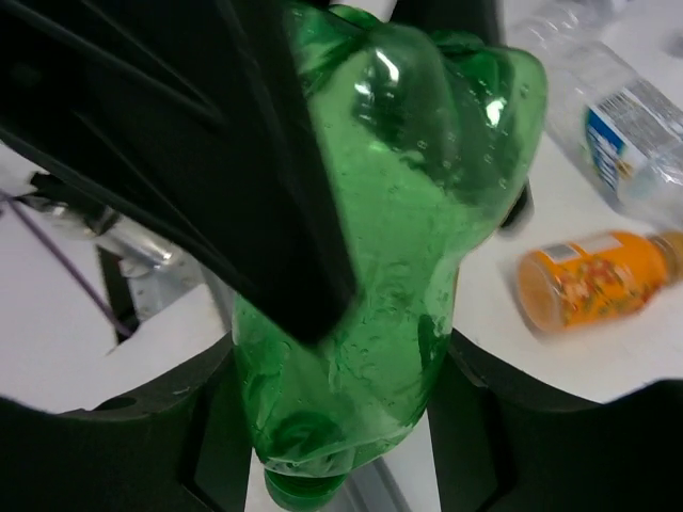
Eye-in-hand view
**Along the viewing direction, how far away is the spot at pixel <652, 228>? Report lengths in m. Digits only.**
0.34

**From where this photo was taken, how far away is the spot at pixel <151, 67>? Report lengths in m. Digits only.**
0.06

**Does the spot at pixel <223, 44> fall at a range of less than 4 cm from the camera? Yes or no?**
No.

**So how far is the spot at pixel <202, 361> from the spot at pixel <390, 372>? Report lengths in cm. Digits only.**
4

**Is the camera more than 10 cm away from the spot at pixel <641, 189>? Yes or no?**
Yes.

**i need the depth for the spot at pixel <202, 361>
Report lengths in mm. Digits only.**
100

